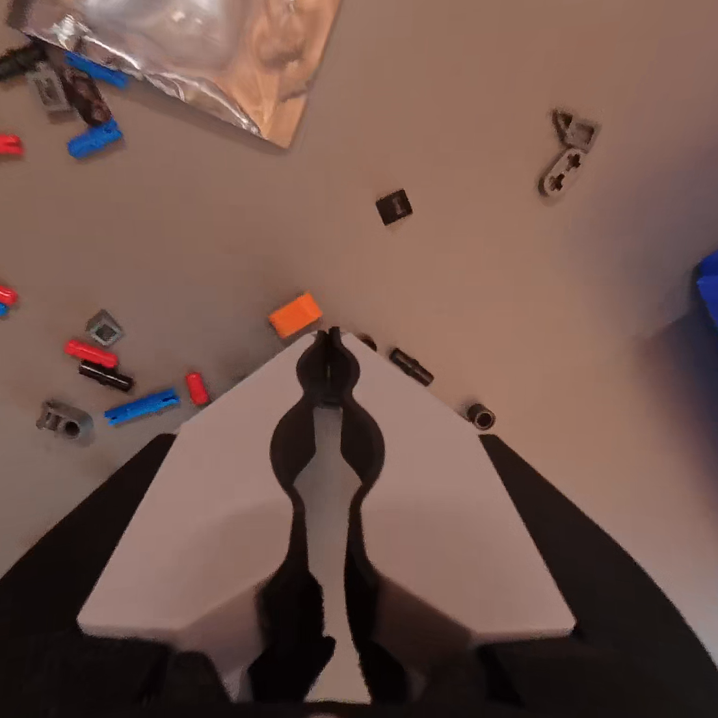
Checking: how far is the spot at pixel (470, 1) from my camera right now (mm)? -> It's about 159 millimeters away.
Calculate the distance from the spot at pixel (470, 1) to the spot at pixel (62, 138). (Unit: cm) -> Best guess: 12.5 centimeters.
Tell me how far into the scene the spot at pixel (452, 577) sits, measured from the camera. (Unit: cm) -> About 6.9 centimeters.
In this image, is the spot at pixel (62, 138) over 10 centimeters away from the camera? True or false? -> True
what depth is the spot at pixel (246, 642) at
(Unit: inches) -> Maybe 2.7 inches.
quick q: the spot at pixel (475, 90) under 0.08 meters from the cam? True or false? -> False
